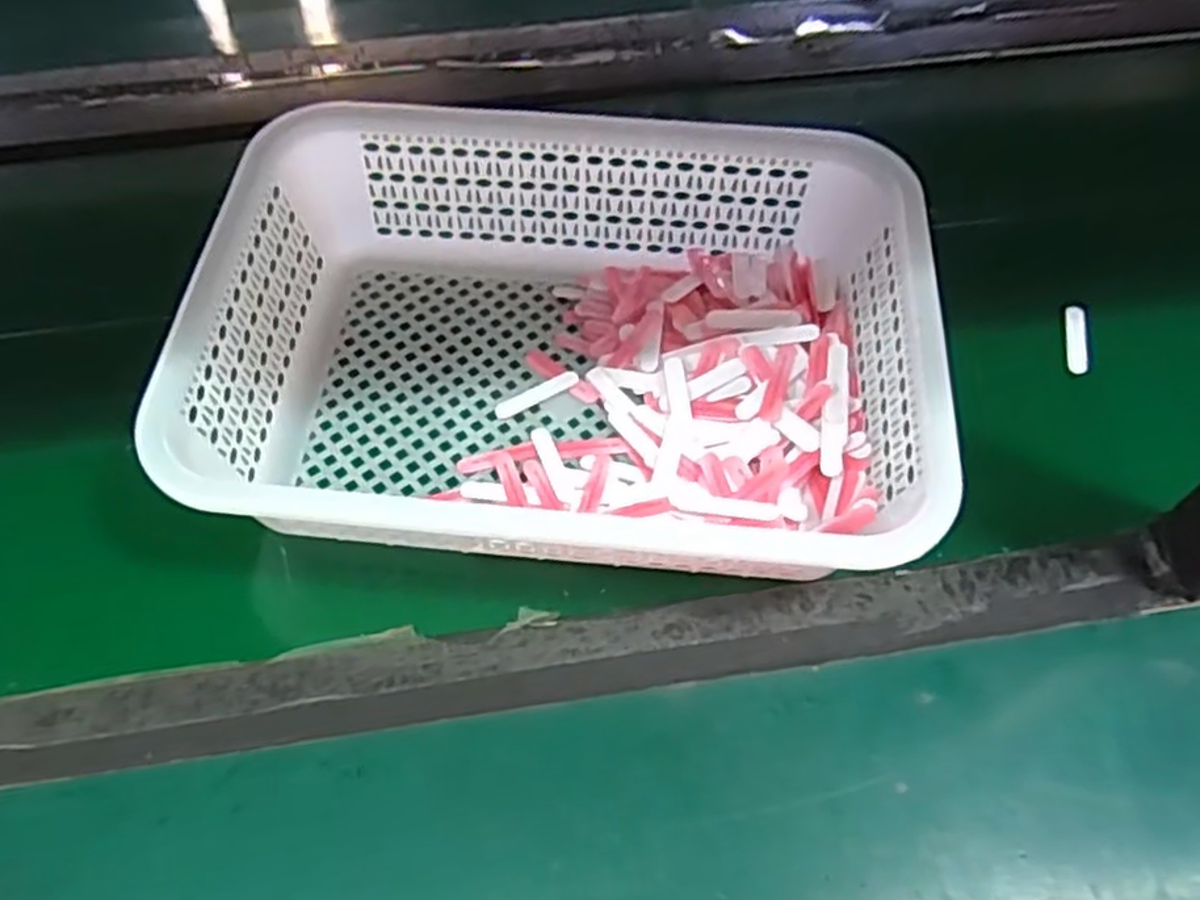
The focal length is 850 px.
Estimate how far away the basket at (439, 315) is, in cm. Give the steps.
Opposite edges: (145, 385), (961, 451)
Real span ≈ 42.9 cm
Span in the image = √((961 − 145)² + (451 − 385)²) = 819 px
Depth = focal length × real span / span in the image = 850 × 42.9 / 819 = 44.5 cm
